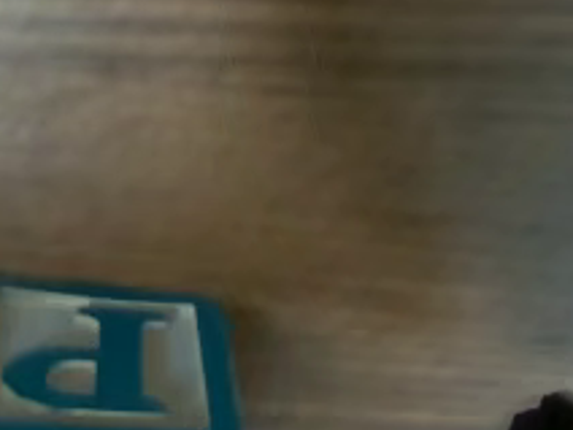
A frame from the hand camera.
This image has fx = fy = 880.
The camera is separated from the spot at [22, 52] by 9.2 centimeters.
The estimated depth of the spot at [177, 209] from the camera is 10.1 centimeters.
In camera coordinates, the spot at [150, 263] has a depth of 10.3 centimeters.
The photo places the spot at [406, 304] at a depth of 11.0 centimeters.
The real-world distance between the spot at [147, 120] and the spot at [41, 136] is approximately 1.2 centimeters.
